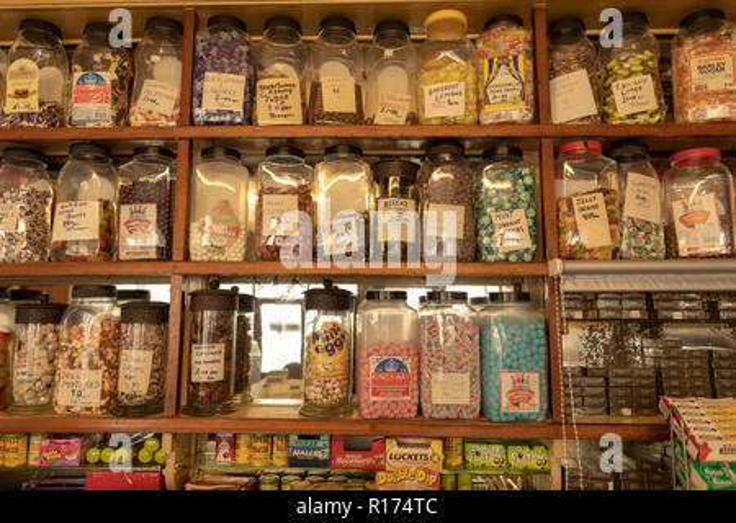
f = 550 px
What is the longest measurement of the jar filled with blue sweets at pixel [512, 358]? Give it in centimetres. 25.6 centimetres
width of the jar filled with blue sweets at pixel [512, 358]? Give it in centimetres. 12.6 centimetres
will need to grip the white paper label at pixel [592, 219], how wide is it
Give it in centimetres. 6.0 centimetres
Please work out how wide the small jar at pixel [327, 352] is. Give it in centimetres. 9.4 centimetres
